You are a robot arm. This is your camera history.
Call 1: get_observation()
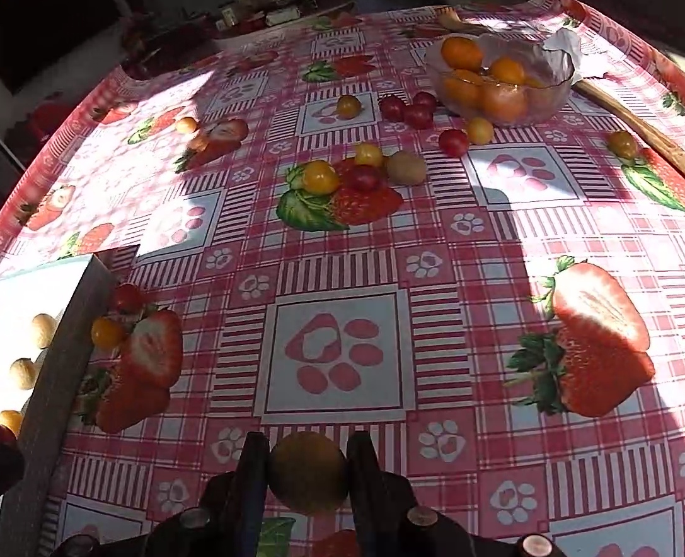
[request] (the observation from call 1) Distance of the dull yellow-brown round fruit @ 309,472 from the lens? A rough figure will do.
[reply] 0.10 m
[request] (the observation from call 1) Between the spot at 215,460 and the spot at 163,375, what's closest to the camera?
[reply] The spot at 215,460
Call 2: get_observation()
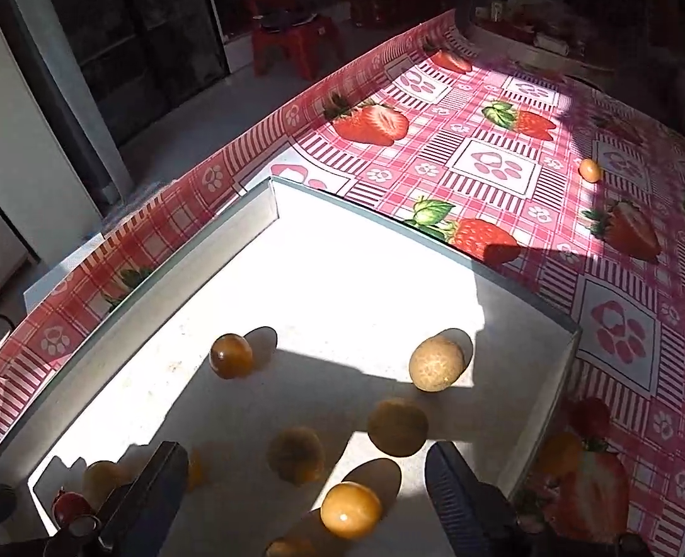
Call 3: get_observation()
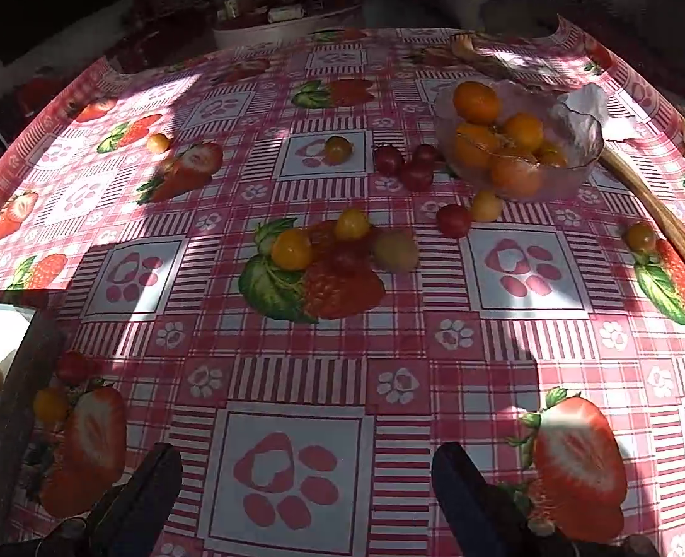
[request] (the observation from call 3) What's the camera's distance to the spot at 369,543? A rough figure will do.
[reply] 0.13 m
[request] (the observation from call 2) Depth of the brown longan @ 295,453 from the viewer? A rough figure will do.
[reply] 0.15 m
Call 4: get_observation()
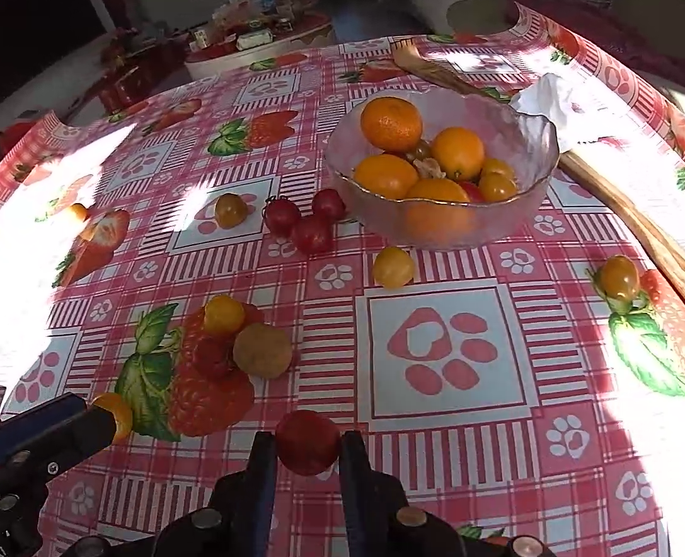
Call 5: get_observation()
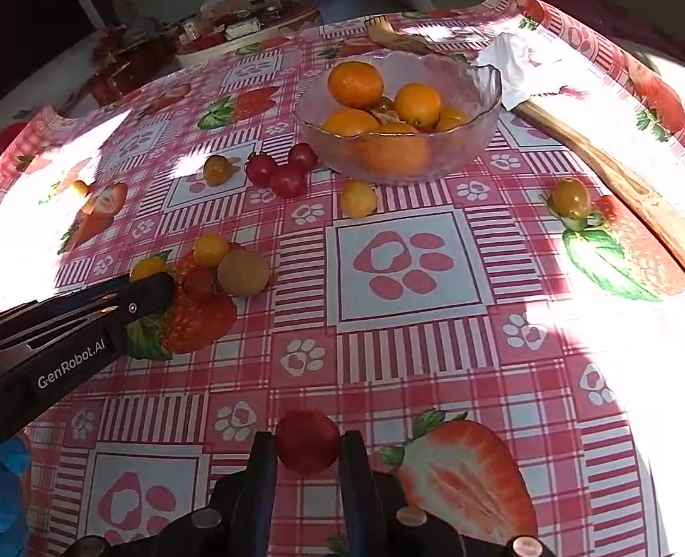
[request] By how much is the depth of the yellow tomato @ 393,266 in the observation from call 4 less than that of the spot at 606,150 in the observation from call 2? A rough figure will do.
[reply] 0.17 m
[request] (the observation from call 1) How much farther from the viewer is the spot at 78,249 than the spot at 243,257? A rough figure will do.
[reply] 0.07 m
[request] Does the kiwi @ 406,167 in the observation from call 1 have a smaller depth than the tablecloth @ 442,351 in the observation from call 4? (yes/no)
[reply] No
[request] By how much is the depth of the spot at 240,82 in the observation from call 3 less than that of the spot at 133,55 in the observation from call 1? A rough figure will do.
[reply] 2.27 m
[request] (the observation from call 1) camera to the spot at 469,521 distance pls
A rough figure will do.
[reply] 0.12 m
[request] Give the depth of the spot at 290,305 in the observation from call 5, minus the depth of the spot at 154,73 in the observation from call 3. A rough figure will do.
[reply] -0.37 m
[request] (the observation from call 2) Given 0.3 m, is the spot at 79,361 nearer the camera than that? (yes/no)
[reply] Yes
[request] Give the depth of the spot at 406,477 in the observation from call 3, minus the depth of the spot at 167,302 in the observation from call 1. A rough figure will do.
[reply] -0.09 m
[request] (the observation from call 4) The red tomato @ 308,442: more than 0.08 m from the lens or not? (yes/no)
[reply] Yes
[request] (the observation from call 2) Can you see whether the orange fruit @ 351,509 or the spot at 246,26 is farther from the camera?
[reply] The spot at 246,26
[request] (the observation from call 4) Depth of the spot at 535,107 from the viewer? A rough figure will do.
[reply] 0.24 m
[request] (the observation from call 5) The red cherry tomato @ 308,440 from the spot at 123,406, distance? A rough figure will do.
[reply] 0.12 m
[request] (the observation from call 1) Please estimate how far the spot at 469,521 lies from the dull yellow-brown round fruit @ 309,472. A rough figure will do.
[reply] 0.08 m
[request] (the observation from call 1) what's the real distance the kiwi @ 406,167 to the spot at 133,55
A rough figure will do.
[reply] 3.68 m
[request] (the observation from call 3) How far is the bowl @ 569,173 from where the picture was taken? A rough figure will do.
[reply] 0.20 m
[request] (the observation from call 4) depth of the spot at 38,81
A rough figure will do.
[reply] 1.93 m
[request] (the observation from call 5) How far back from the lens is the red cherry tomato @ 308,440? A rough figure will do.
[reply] 0.11 m
